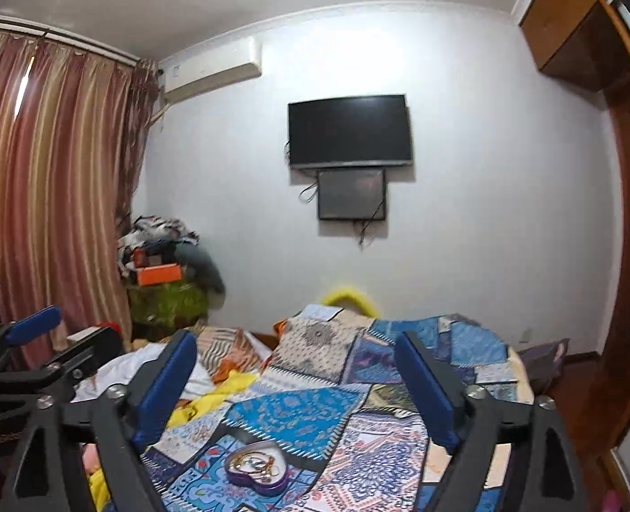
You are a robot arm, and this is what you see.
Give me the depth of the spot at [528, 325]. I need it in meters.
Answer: 1.38m
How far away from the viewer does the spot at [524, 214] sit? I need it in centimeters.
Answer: 132cm
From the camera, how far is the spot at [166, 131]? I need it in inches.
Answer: 76in
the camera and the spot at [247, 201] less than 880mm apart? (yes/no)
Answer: no
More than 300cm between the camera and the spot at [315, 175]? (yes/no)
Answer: no
